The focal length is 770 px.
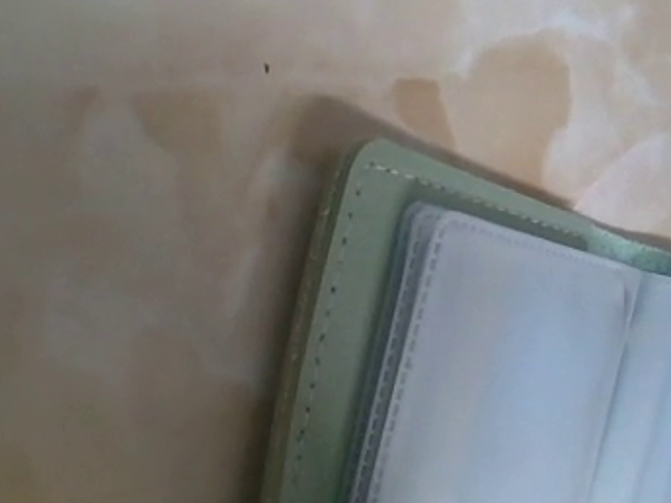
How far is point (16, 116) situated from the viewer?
0.235 feet

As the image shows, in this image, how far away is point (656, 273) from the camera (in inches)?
5.83

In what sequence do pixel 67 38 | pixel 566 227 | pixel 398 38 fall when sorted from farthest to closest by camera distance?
pixel 566 227
pixel 398 38
pixel 67 38

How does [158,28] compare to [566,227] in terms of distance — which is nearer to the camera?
[158,28]

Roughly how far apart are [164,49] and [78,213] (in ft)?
0.063

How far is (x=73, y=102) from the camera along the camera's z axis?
0.075 m

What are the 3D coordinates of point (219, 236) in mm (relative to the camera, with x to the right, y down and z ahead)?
(-13, -2, 88)

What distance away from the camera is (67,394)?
78 millimetres

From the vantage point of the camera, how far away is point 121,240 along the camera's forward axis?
0.080 metres

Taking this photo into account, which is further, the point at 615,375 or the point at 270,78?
the point at 615,375

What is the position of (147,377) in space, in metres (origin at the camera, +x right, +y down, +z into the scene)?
(-0.021, 0.014, 0.084)

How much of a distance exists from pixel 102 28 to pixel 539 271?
74mm

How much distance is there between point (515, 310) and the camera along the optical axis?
118mm

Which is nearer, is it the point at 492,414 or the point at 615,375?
the point at 492,414

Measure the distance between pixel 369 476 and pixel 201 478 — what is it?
0.080 ft

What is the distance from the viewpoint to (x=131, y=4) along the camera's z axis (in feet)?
0.255

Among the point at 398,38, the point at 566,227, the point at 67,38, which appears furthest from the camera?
the point at 566,227

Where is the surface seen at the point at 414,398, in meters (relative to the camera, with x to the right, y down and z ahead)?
(0.011, 0.021, 0.106)

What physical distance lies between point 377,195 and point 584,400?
0.202 feet

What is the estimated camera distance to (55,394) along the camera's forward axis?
7.8 cm

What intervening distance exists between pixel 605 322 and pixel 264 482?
0.230 feet

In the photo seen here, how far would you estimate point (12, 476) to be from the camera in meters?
0.076

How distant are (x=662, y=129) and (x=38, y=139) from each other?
0.117m
